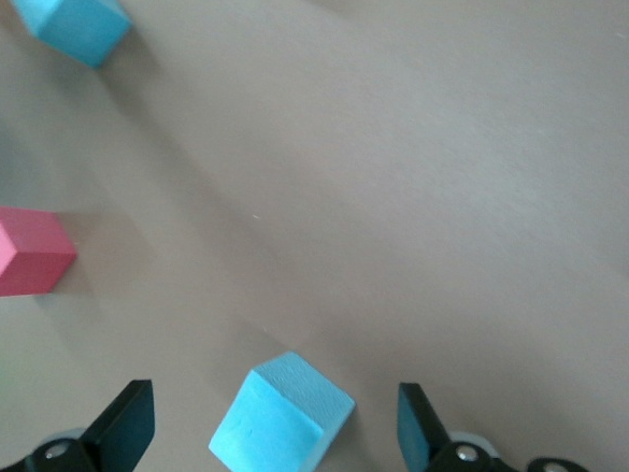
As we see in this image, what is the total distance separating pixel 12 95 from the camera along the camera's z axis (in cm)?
46.5

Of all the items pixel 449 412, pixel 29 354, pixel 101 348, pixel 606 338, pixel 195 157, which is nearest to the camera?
pixel 606 338

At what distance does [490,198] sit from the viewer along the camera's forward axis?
0.27m

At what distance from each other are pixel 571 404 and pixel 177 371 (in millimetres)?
287

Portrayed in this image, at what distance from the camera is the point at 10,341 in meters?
0.44

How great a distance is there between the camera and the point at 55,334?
1.345 ft

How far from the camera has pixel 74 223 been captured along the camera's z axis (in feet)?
1.35

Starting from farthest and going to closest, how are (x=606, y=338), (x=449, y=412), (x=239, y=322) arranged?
(x=239, y=322) → (x=449, y=412) → (x=606, y=338)

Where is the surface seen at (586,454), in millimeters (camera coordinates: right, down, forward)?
(155, 125, 237)

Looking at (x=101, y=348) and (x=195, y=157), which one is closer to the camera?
(x=195, y=157)

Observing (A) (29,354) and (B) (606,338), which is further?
(A) (29,354)

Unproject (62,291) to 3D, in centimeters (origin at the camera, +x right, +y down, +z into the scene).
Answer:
(-25.3, 5.6, 41.0)

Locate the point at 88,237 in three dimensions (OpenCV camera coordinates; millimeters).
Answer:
(-222, 1, 402)

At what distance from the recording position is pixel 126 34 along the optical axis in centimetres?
40.4

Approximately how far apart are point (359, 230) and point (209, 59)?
20.5cm

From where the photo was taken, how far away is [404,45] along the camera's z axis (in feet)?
0.97

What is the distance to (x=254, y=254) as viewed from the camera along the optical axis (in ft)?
1.08

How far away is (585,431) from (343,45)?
299 millimetres

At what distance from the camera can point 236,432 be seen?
25.7 centimetres

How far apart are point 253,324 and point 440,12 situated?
265 millimetres

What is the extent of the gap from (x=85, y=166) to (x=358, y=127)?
0.927ft

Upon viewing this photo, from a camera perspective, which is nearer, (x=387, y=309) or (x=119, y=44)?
(x=387, y=309)

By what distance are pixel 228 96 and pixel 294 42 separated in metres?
0.07
